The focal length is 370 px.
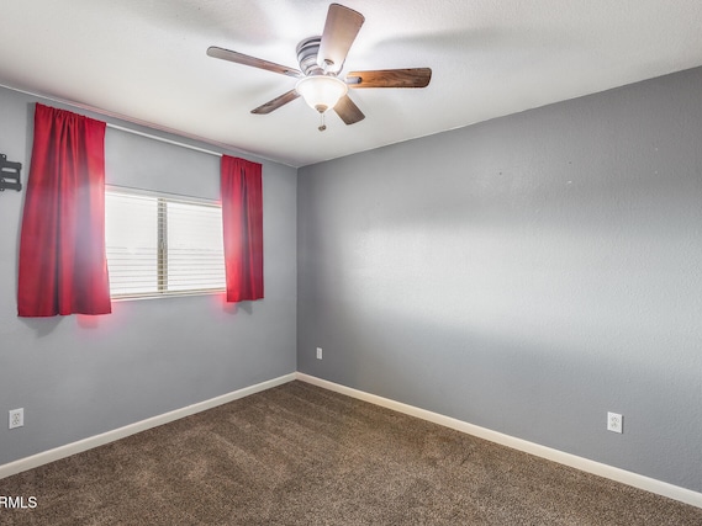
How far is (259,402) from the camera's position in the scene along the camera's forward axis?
3483mm

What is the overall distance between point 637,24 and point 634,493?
2535 mm

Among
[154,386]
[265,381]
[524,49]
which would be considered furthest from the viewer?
[265,381]

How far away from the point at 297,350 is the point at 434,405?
1.70m

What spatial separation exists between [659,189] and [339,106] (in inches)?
76.7

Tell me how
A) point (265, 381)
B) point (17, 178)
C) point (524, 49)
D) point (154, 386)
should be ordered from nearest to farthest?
point (524, 49)
point (17, 178)
point (154, 386)
point (265, 381)

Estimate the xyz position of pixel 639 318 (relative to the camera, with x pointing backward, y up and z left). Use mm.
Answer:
(-2265, -337, -1751)

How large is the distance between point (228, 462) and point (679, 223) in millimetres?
3154

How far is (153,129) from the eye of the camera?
296 centimetres

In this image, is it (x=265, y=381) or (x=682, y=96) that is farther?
(x=265, y=381)

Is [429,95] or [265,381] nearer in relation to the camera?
[429,95]

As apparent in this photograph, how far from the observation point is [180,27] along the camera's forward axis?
1.73 metres

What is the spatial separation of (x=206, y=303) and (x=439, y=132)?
255cm

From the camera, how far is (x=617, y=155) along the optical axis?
92.3 inches

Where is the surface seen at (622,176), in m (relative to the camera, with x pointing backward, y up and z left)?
(-2.33, 0.54, -1.69)

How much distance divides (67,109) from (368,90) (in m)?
2.09

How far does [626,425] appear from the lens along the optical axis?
7.56ft

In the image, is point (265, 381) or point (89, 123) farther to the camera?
point (265, 381)

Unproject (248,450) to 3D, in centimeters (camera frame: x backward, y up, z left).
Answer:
(-261, -134, 74)

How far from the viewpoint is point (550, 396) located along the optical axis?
257cm

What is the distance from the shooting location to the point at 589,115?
2439 millimetres

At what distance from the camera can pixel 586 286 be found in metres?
2.45

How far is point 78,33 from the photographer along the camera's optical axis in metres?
1.76
